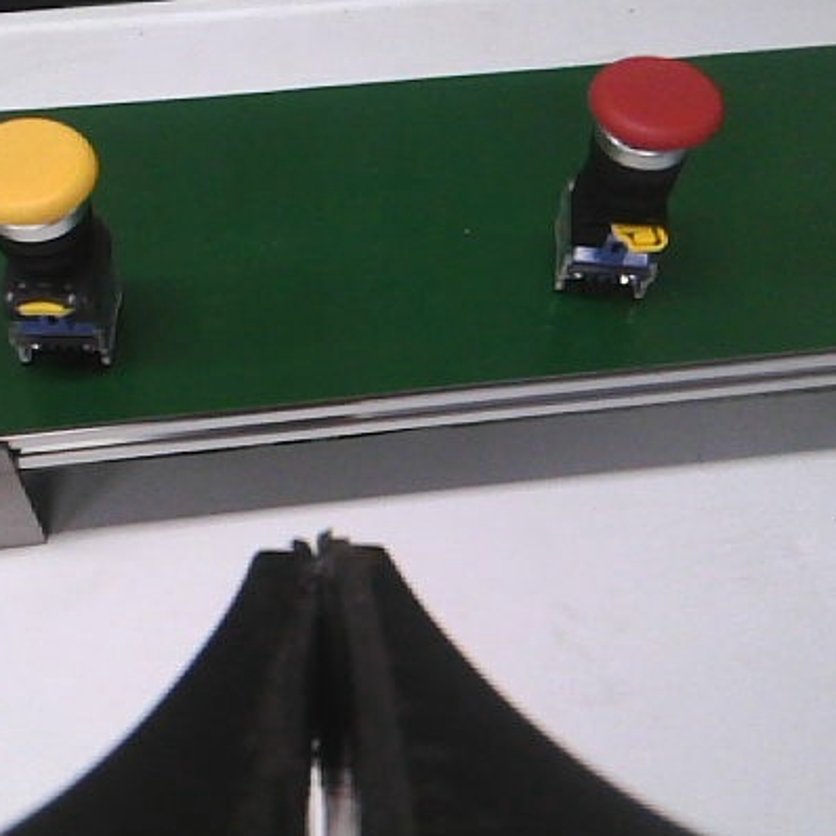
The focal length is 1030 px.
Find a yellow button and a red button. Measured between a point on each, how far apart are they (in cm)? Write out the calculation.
Yellow button: at (28, 169), depth ≈ 28.7 cm
Red button: at (654, 101), depth ≈ 31.2 cm
Difference across the image ≈ 18.3 cm
Depth difference = 31.2 - 28.7 = 2.5 cm
Straight-line distance = √(difference across the image² + depth difference²) = √(18.3² + 2.5²) = 18.5 cm
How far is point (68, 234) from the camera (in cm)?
29.5
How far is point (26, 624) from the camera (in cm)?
35.6
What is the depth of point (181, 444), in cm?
33.2
